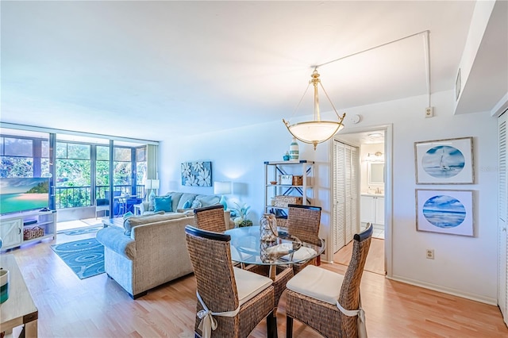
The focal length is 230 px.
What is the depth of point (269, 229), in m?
2.299
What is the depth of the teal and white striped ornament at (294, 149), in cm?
364.1
